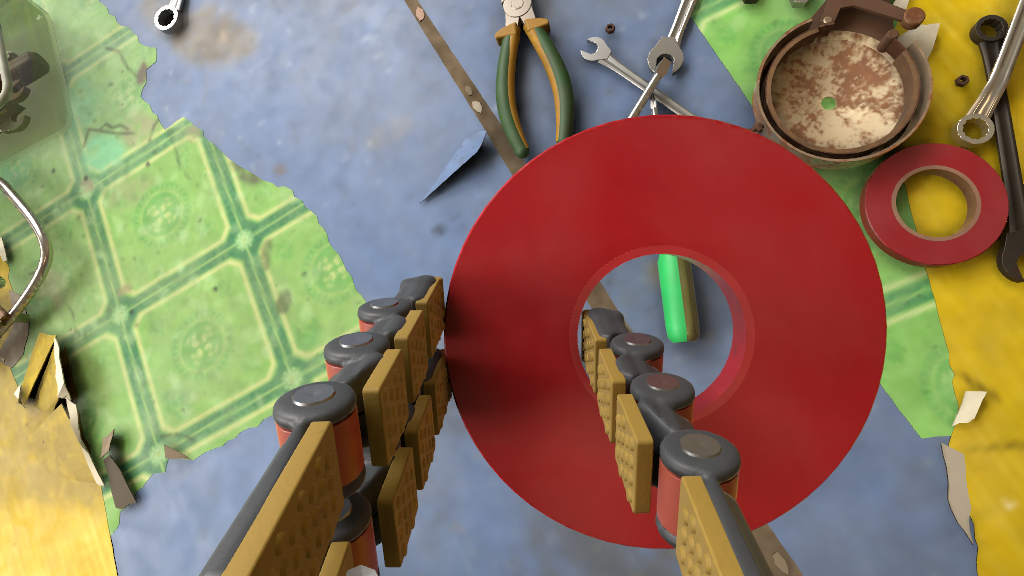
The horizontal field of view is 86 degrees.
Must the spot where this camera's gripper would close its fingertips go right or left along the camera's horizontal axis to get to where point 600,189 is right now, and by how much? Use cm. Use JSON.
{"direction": "right", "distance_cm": 2.8}

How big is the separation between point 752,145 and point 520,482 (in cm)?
13.2

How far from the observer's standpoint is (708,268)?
177 mm

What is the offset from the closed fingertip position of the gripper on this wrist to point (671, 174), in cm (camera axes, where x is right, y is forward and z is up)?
(5.0, 0.7, 5.9)

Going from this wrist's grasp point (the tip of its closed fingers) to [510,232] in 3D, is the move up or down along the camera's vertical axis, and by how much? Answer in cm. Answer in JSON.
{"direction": "up", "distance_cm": 4.1}

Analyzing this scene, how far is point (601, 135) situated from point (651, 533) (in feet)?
0.430

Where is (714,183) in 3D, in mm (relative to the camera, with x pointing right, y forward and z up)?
(64, 174, 33)

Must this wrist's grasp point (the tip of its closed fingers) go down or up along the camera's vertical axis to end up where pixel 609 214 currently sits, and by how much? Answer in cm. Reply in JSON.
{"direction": "up", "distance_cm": 4.6}

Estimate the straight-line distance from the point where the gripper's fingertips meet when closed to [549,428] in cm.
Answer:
3.0

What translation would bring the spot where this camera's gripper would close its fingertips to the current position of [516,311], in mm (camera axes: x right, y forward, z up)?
(1, 12, 15)

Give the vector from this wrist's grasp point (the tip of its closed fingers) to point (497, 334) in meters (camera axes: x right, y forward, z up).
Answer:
(-0.005, 0.013, 0.007)

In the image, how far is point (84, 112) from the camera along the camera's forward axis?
55.5 cm

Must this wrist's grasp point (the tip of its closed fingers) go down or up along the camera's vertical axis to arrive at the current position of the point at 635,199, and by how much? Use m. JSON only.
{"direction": "up", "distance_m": 0.051}

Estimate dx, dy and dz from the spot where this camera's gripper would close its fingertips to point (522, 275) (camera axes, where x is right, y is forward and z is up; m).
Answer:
(0.003, 0.011, 0.027)

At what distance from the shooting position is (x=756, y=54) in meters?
0.423

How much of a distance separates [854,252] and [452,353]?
5.20 inches

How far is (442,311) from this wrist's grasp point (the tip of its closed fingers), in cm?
2.9

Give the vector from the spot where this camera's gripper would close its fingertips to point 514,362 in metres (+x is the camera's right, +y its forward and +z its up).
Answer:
(0.000, 0.013, -0.002)

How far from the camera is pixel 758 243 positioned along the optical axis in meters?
0.174

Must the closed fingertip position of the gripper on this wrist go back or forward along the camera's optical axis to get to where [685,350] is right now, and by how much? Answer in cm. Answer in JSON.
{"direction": "forward", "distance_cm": 23.4}
